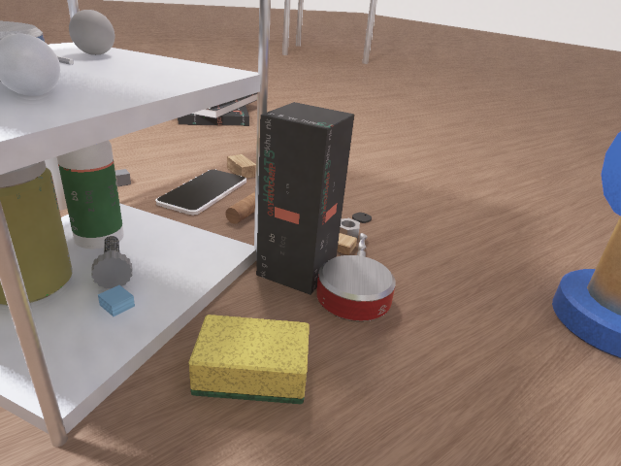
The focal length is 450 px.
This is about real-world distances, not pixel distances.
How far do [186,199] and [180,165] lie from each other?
0.16 meters

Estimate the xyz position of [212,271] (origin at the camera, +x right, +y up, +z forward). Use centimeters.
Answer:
(-11.1, -4.3, 50.5)

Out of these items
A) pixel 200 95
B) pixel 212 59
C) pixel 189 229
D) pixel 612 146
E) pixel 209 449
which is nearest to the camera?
pixel 209 449

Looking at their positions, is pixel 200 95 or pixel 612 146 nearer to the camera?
pixel 200 95

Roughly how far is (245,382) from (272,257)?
0.17m

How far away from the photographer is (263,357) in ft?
1.21

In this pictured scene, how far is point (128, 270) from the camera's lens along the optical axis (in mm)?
460

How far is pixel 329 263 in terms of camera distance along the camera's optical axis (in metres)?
0.51

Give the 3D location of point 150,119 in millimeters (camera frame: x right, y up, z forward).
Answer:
(-117, 83, 329)

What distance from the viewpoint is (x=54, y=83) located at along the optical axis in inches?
12.26

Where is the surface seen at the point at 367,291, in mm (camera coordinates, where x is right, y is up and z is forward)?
(59, -61, 465)

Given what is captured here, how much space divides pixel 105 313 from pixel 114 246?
0.285 ft

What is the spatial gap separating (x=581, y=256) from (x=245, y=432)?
53.9cm

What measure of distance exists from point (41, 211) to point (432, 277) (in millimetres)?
433

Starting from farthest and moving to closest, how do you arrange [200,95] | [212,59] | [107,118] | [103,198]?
[212,59] > [103,198] > [200,95] > [107,118]

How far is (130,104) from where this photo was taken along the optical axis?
0.32 metres

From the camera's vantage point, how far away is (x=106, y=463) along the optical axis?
31.9cm

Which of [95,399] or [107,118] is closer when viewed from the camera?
[107,118]

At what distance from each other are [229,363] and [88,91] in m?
0.23

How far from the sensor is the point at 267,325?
402 millimetres

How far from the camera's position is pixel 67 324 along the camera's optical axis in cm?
41.3

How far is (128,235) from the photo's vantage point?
21.96 inches

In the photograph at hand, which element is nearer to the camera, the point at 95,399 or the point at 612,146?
the point at 95,399
